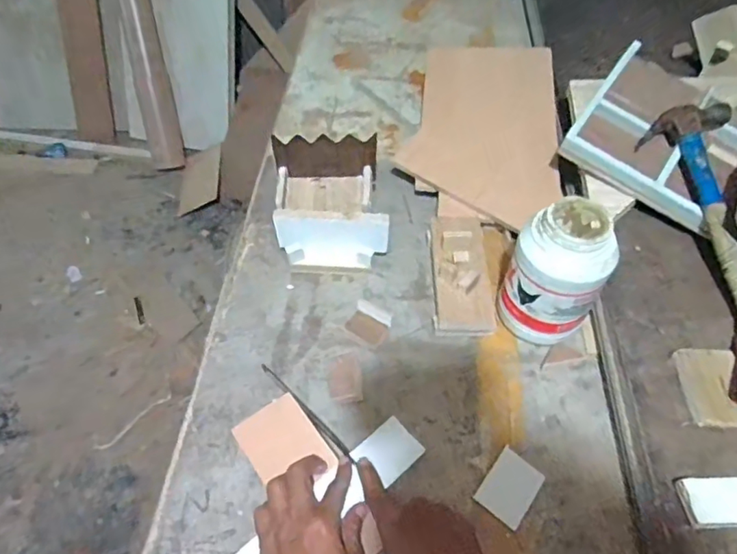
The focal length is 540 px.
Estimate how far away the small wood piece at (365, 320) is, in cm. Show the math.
Endpoints: (351, 317), (387, 337)
Real span ≈ 4.6 cm
Span in the image = sqrt((387 - 351)^2 + (337 - 317)^2) = 41 px
Distance = focal length * real span / span in the image = 540 * 4.6 / 41 = 60.6 cm
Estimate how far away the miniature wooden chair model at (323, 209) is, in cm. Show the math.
Endpoints: (321, 134), (321, 269)
Real span ≈ 16.6 cm
Span in the image = 269 - 134 = 135 px
Distance = focal length * real span / span in the image = 540 * 16.6 / 135 = 66.4 cm
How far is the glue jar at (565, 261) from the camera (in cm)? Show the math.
Endpoints: (598, 203), (519, 338)
Real span ≈ 16.1 cm
Span in the image = sqrt((598 - 519)^2 + (338 - 203)^2) = 156 px
Distance = focal length * real span / span in the image = 540 * 16.1 / 156 = 55.7 cm
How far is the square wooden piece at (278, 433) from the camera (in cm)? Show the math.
Endpoints: (283, 394), (334, 469)
Real span ≈ 8.5 cm
Span in the image = sqrt((334 - 283)^2 + (469 - 394)^2) = 91 px
Distance = focal length * real span / span in the image = 540 * 8.5 / 91 = 50.4 cm
